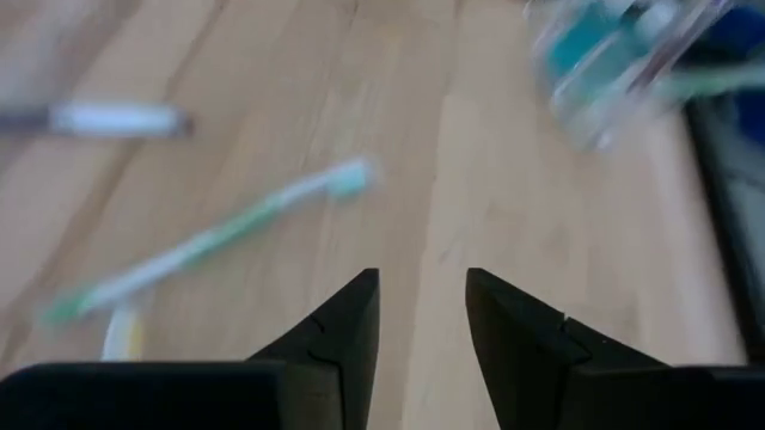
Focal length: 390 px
Would a hand coming straight in from the left edge of the frame pass the green toothbrush at x=215, y=239's horizontal position before reaching the cup at x=622, y=48's?
=> Yes.
Suppose the green toothbrush at x=215, y=239 gets packed so it sits right over the cup at x=622, y=48. In the photo, does the green toothbrush at x=215, y=239 move left or right?
=> Right.
If the robot must leave behind whichever item appears nearer the top of the photo, which of the green toothbrush at x=215, y=239 or the cup at x=622, y=48 does it take?
=> The green toothbrush.
